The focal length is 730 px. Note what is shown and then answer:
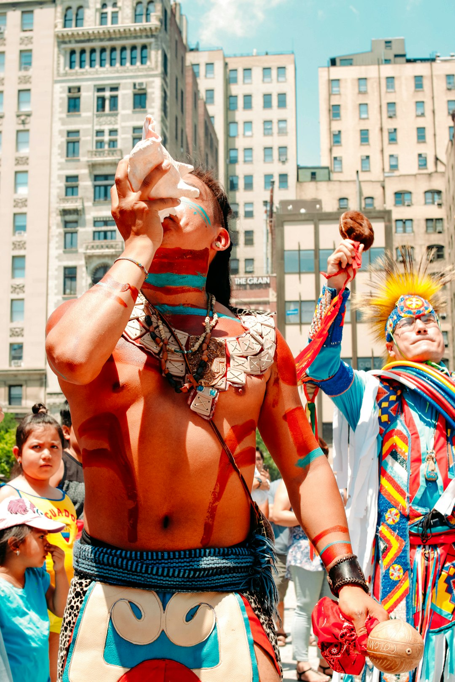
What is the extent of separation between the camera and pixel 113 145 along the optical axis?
46.7 meters

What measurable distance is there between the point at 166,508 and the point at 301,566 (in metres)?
5.04

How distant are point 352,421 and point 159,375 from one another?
2.08 metres

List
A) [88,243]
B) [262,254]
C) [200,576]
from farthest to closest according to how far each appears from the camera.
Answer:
[262,254] > [88,243] > [200,576]

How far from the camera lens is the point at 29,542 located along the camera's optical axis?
13.2 feet

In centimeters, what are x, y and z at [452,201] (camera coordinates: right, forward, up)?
(1618, 5222, 1006)

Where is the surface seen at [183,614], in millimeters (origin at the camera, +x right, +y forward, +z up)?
(-118, 1942, -730)

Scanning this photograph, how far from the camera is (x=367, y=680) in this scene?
3619mm

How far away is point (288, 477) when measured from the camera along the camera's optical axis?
235cm

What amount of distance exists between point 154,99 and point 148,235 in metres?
47.6

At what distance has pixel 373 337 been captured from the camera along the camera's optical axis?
502 cm

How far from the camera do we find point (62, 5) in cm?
4797

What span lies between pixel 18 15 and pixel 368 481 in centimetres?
5191

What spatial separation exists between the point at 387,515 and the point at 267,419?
1.68 m

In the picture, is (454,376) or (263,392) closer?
(263,392)

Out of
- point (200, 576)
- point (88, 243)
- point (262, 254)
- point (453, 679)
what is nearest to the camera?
point (200, 576)

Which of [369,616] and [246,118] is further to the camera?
[246,118]

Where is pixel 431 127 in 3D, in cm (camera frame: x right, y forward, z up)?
(1902, 6775, 1989)

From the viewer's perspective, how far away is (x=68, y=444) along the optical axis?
6684 millimetres

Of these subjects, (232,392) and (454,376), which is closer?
(232,392)

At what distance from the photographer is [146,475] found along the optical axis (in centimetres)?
201

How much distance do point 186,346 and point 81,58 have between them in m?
50.1

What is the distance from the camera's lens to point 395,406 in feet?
12.9
